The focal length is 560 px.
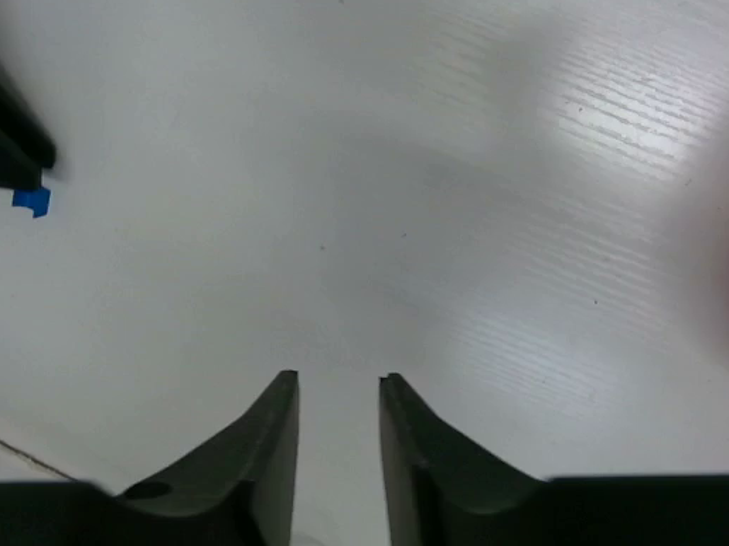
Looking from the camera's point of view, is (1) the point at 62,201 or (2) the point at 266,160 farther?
(1) the point at 62,201

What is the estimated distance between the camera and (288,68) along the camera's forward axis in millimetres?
251

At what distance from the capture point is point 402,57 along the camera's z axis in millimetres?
238

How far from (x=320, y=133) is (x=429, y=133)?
0.050m

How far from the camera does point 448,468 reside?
0.082m

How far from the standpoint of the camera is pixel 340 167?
0.259 meters

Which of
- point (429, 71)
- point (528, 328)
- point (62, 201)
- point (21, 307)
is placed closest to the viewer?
point (429, 71)

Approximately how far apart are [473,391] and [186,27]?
0.220m

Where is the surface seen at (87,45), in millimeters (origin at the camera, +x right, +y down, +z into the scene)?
(-135, -110, 271)

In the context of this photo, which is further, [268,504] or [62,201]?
[62,201]

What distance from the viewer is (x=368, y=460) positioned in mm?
308

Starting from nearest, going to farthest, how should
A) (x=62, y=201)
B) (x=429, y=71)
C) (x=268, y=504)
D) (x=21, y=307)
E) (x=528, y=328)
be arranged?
(x=268, y=504)
(x=429, y=71)
(x=528, y=328)
(x=62, y=201)
(x=21, y=307)

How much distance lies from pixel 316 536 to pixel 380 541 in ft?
0.134

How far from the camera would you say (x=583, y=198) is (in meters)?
0.238

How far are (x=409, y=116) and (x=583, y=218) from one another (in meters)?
0.086

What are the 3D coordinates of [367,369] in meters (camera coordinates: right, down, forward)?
(0.001, 0.051, 0.290)

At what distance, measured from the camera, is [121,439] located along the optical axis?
35.1 cm

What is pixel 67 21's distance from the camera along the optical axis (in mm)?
270

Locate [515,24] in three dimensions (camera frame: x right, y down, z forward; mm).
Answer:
(59, -97, 224)

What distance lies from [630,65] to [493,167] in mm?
63

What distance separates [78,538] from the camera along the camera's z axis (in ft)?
0.103

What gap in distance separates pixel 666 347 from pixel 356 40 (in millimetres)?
191

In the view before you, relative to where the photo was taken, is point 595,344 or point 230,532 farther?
point 595,344
